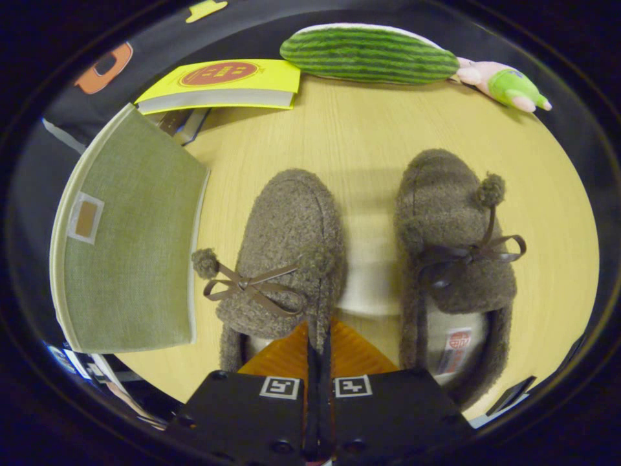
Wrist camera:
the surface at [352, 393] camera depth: 54 mm.
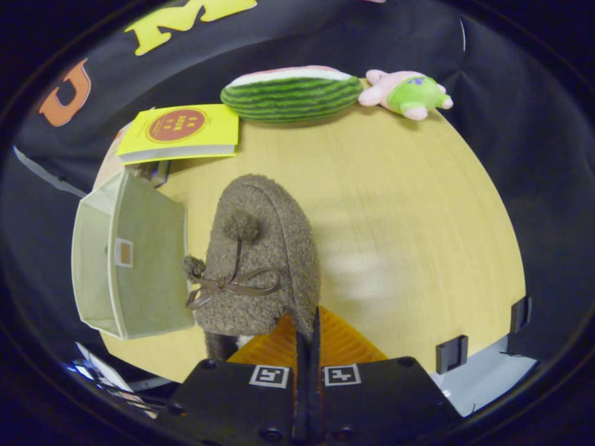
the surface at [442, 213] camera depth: 301 mm.
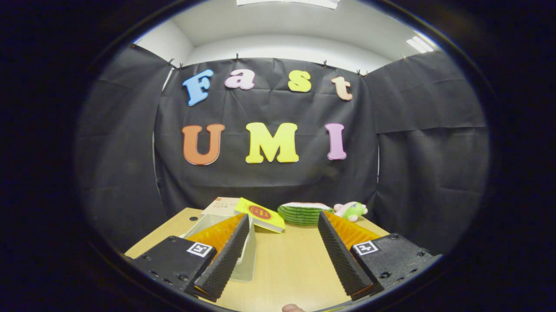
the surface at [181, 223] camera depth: 582 mm.
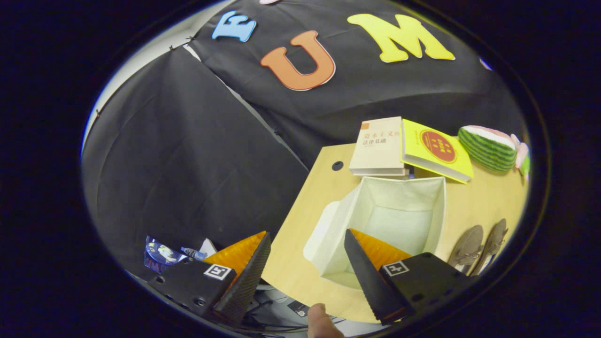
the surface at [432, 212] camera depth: 296 mm.
